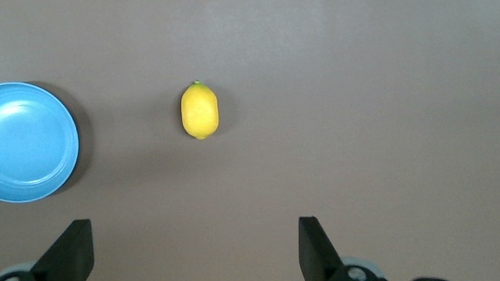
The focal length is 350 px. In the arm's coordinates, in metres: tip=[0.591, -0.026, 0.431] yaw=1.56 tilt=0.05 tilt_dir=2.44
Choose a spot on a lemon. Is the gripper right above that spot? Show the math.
Lemon: pixel (200, 115)
Going straight down, the gripper lands at: (203, 114)
Error right in the picture ~ -0.003 m
Error up in the picture ~ -0.002 m
Picture right, in the arm's axes = (cos(yaw), sin(yaw)) = (cos(1.56), sin(1.56)) = (0.011, 1.000)
Picture up, in the arm's axes = (-sin(yaw), cos(yaw)) = (-1.000, 0.011)
Move = error right * picture right + error up * picture up = -0.003 * (0.011, 1.000) + (-0.002) * (-1.000, 0.011) = (0.002, -0.003) m
Goal = tip + move = (0.591, -0.026) + (0.002, -0.003) = (0.593, -0.029) m
Length of the move = sqrt(0.002**2 + (-0.003)**2) = 0.004 m
Lined up (within 0.02 m)? 0.004 < 0.02, so yes
